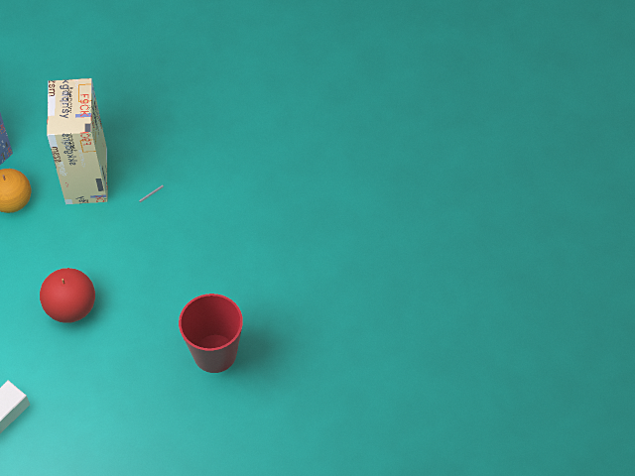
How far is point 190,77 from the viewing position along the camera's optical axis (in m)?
2.26

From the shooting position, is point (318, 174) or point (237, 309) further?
point (318, 174)

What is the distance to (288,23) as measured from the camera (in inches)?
91.04

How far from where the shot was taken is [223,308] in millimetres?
1993

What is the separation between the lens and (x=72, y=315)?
79.47 inches

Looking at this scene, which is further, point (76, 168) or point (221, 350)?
point (76, 168)

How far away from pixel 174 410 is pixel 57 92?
0.44 m

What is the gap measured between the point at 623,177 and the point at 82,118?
2.465 feet

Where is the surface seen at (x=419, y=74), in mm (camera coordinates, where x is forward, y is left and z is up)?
(2263, -148, 238)

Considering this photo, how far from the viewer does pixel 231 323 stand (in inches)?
78.98

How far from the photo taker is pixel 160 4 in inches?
91.79

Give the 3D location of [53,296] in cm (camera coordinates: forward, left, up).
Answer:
(200.9, 34.2, -7.5)

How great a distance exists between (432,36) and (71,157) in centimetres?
58.4

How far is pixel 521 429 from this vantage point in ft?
6.49

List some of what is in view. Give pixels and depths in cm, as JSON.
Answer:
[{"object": "box", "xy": [77, 141], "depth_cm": 202.2}]

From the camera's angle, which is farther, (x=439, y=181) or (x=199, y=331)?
(x=439, y=181)

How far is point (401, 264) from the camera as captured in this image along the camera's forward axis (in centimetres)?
210.2

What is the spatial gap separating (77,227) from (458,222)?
52.3 centimetres
